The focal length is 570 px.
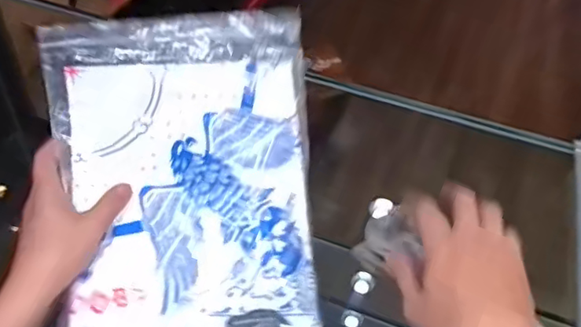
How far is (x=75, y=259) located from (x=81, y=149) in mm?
117

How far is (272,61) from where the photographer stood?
0.56m

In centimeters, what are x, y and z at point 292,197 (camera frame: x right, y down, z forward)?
(0.1, 3.2, 53.8)

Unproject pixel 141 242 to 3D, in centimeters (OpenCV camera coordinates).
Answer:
(-13.5, 7.2, 51.8)

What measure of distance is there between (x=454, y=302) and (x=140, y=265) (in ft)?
0.88

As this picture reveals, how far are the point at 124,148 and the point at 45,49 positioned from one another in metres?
0.12

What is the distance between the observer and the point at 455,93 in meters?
2.54

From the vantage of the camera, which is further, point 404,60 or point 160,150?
point 404,60

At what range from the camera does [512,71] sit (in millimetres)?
2620

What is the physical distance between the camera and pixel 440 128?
86.25 inches

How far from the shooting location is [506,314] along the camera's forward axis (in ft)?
1.37

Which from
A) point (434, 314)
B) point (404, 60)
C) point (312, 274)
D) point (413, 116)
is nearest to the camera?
point (434, 314)

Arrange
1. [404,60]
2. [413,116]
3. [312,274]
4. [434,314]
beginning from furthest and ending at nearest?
[404,60] > [413,116] > [312,274] > [434,314]

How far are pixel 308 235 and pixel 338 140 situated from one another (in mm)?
1894

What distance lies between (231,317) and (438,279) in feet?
0.62

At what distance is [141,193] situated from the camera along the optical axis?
0.55m

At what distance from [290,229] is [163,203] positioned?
0.408 feet

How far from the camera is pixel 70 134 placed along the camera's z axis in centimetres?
53.8

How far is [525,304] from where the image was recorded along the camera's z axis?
0.43 meters

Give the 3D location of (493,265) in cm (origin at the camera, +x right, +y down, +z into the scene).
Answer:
(15.4, 7.7, 44.1)

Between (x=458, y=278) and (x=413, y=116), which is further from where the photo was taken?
(x=413, y=116)

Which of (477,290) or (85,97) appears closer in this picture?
(477,290)

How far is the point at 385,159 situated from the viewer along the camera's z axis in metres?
2.31
